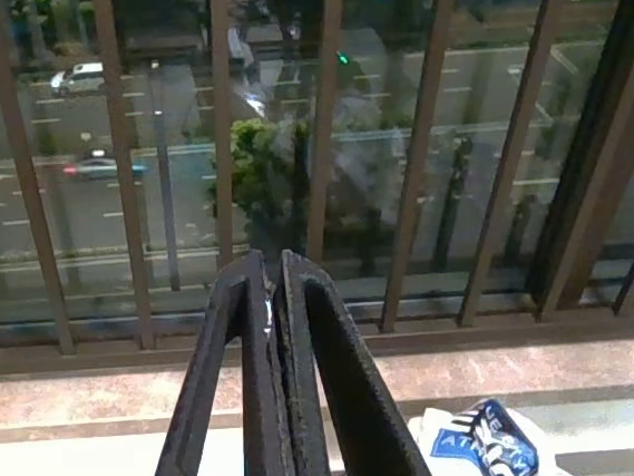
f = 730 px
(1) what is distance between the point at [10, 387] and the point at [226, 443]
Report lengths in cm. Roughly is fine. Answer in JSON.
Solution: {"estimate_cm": 37}
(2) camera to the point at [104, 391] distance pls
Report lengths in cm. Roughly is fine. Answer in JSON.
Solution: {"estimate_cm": 111}
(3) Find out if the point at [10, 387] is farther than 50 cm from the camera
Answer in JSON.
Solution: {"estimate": true}
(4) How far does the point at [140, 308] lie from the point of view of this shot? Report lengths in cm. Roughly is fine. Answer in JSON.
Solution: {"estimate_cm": 108}
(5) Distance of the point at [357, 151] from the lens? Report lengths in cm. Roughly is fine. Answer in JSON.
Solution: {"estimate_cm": 99}
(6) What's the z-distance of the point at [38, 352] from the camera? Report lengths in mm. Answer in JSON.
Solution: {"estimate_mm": 1096}
